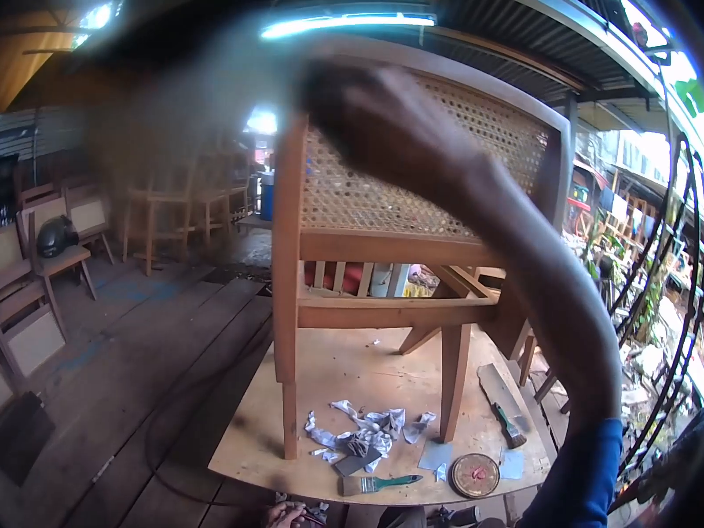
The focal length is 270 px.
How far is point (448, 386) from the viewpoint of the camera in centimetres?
67.0

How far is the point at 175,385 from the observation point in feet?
3.193

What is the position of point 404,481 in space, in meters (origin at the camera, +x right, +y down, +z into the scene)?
(0.148, 0.550, 0.514)

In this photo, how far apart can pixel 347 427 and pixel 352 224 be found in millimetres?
606

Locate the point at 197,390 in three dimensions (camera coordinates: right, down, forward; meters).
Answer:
(-0.700, 0.588, 0.998)

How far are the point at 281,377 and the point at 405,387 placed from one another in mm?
636

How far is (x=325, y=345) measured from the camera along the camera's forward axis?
3.397 feet

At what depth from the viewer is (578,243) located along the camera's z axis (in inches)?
132.80

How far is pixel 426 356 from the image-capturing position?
1.042m

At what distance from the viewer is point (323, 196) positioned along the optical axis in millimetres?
358

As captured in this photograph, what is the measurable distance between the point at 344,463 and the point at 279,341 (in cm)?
47.4

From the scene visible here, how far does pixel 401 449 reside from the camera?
2.035ft

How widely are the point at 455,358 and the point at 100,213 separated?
9.984 feet

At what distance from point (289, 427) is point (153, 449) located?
0.740 metres

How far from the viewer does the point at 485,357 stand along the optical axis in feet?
3.427

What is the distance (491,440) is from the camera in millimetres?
633

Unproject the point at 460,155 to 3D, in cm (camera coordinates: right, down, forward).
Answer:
(7.0, -6.9, 15.3)
